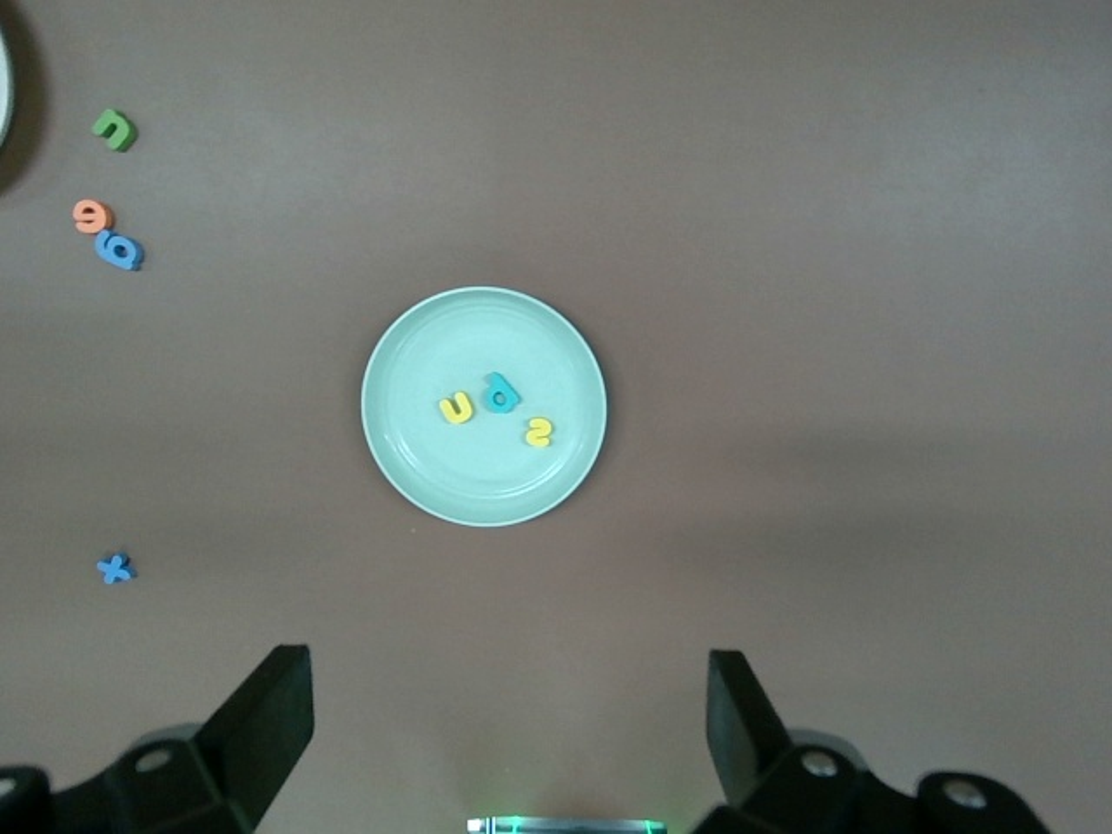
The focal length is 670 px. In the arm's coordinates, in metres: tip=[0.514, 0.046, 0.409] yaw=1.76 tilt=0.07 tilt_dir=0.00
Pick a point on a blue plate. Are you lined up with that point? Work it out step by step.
Blue plate: at (476, 473)
Spot straight below the gripper: (549, 400)
Gap right in the image ≈ -0.063 m
Gap up in the image ≈ -0.062 m
Image right, in the arm's axes = (cos(yaw), sin(yaw)) = (cos(1.76), sin(1.76)) = (-0.188, 0.982)
Image up, in the arm's axes = (-sin(yaw), cos(yaw)) = (-0.982, -0.188)
Move = gap right × image right + gap up × image up = -0.063 × (-0.188, 0.982) + (-0.062) × (-0.982, -0.188) = (0.073, -0.050) m
Target = tip + move = (0.514, 0.046) + (0.073, -0.050) = (0.587, -0.004) m
Length of the move = √(0.073² + (-0.050)²) = 0.088 m
Lined up (within 0.02 m)? 0.088 ≥ 0.02, so no
